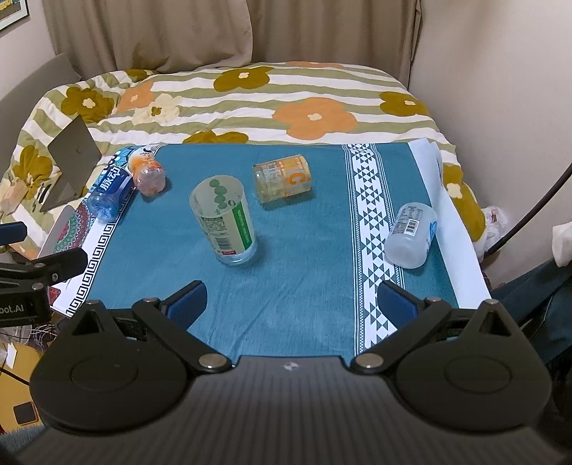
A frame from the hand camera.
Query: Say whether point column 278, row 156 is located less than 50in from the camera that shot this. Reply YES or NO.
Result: YES
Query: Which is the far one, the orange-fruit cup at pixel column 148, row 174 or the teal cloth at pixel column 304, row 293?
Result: The orange-fruit cup
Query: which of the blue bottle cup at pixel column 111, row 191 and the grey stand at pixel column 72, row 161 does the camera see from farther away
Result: The grey stand
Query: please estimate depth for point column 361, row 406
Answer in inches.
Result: Approx. 1.6in
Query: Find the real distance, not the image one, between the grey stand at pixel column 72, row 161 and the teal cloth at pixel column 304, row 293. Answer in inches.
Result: Approx. 33.8in
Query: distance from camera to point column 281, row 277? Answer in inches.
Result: Approx. 13.3in
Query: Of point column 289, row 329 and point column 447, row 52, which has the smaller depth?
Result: Point column 289, row 329
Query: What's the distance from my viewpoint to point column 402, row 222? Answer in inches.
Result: Approx. 12.7in
